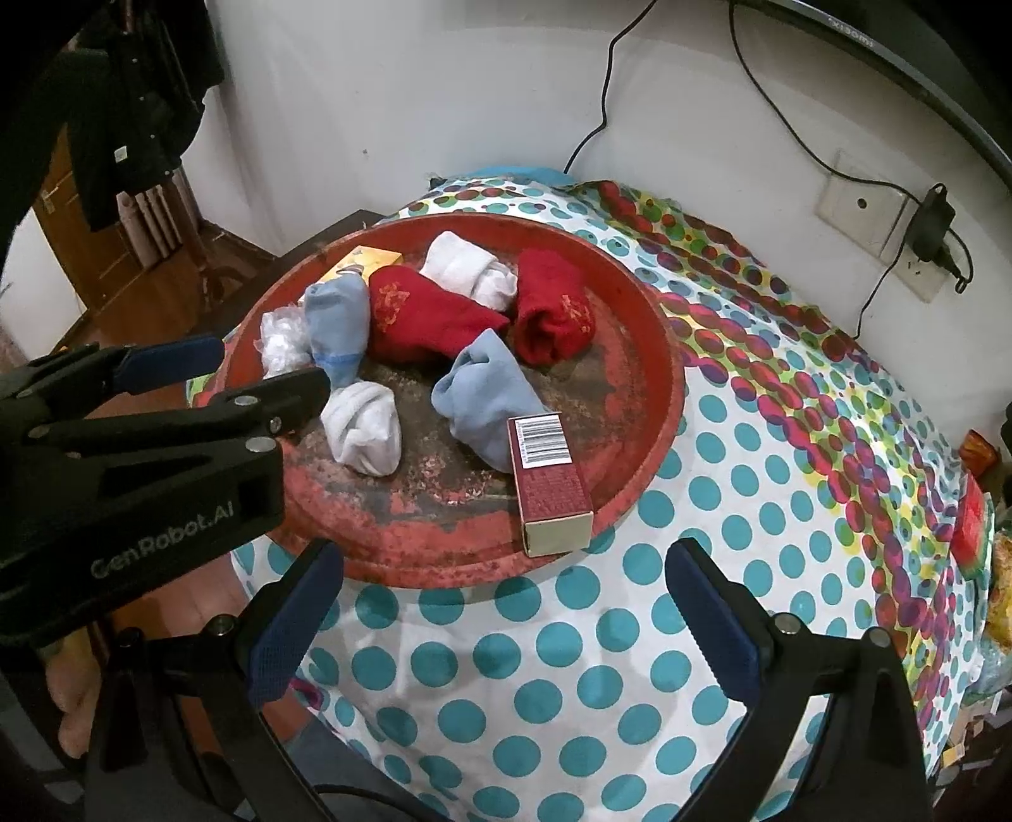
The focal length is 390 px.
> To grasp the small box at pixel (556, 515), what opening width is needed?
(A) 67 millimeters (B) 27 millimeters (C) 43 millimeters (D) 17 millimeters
(B)
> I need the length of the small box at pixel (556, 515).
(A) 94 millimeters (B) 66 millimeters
(B)
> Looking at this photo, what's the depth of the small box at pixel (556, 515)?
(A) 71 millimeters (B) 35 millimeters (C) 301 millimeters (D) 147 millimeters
(D)
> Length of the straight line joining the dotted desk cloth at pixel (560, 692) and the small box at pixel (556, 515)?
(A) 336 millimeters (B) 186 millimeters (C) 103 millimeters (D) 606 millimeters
(C)
